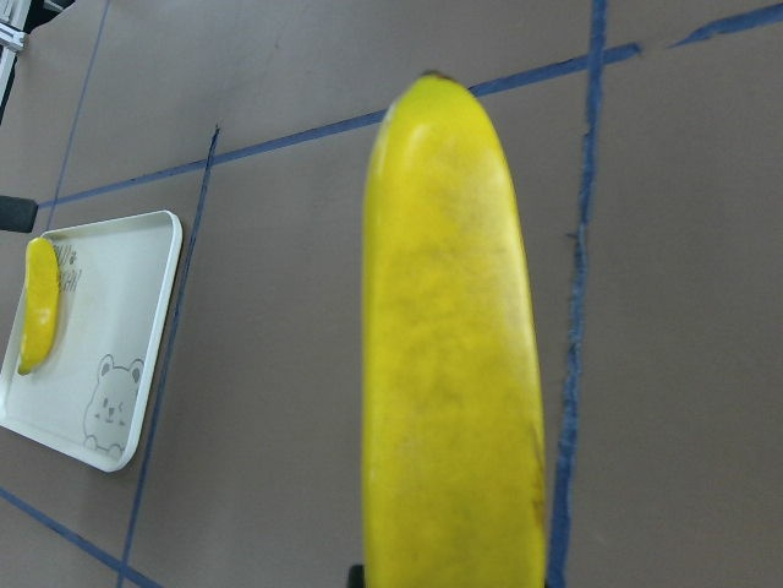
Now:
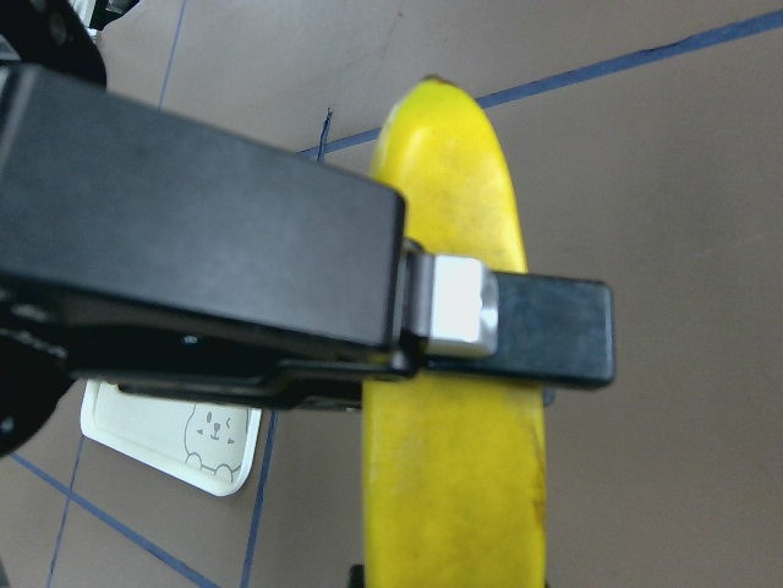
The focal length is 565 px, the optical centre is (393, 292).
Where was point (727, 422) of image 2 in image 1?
hidden
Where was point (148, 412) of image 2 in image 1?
[54, 400]
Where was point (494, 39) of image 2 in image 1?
[343, 75]
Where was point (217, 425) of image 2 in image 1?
[111, 410]
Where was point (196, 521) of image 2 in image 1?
[90, 496]
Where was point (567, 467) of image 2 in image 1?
hidden
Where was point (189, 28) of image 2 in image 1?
[107, 40]
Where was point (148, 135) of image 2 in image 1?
moved
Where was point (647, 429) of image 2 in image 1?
hidden
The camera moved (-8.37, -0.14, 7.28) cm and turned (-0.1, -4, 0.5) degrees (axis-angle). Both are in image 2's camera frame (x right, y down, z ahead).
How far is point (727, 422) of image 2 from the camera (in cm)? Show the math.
Match in image 1: hidden, so can't triangulate
Depth ≈ 25.8 cm
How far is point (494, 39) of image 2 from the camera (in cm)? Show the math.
Match in image 1: (343, 75)
Lens distortion: small
With the camera's turn undone = (343, 75) rotated by (0.1, 4, -0.5) degrees = (381, 75)
Shift in x = 381 - 494 = -113 px
Pixels from centre = 381 - 393 = -12 px
Depth = (focal length · move right - pixels from centre · move ahead) / shift = (565 · (-8.37) - (-12) · 7.28) / (-113) = (-4729.05 - (-87.36)) / (-113) = -4641.69 / (-113) = 41.1 cm
